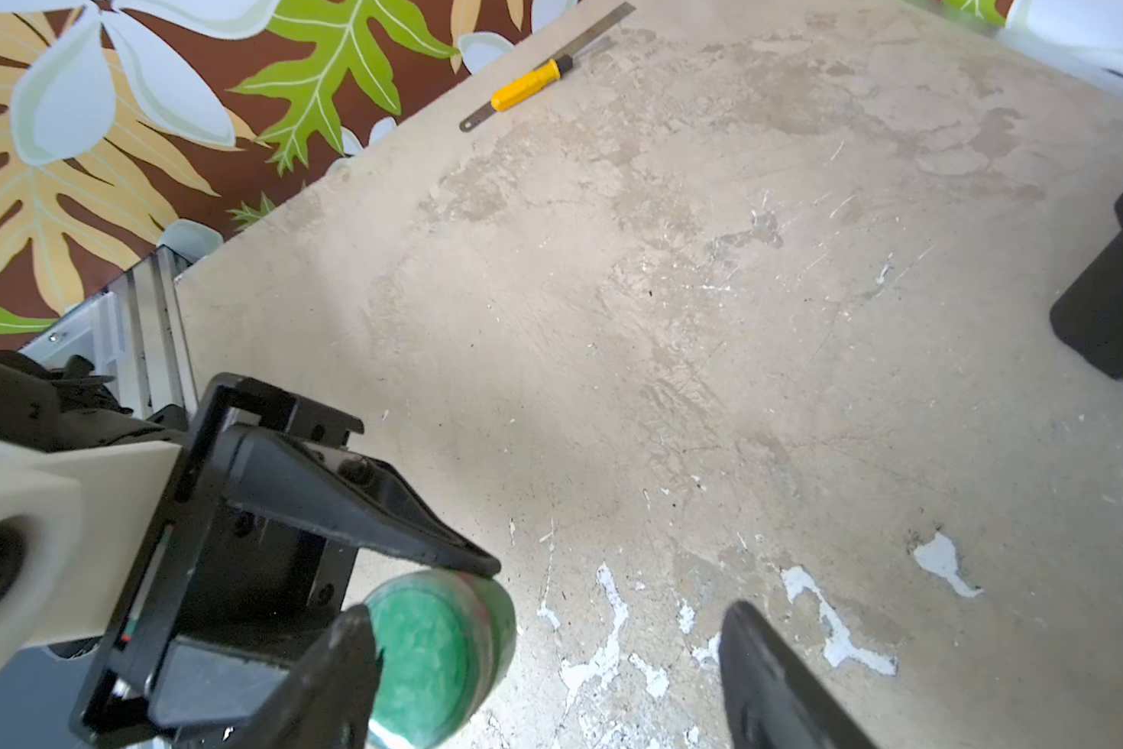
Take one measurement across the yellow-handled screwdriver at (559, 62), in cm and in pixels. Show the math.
Actual size ≈ 20.7 cm
Opposite edges: (462, 131), (624, 17)
Apparent size = √((624 − 462)² + (131 − 17)²) = 198 px
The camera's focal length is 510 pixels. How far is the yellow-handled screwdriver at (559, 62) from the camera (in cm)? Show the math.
Distance = focal length × actual size / apparent size = 510 × 20.7 / 198 = 53.3 cm
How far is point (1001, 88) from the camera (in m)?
0.395
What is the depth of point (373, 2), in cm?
51.5
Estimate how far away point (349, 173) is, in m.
0.543
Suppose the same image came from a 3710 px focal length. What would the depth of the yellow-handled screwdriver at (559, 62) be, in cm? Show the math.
Distance = focal length × actual size / apparent size = 3710 × 20.7 / 198 = 387.9 cm
